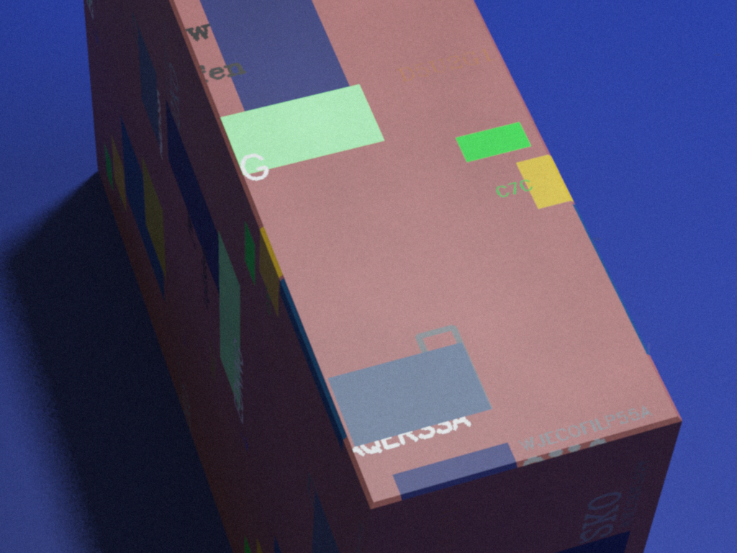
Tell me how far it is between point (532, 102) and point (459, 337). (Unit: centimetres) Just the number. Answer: 26.6
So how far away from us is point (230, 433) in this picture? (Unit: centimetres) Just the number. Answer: 55.4
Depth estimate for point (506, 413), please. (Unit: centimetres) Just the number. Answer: 42.9
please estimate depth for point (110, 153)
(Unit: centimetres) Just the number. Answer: 63.6
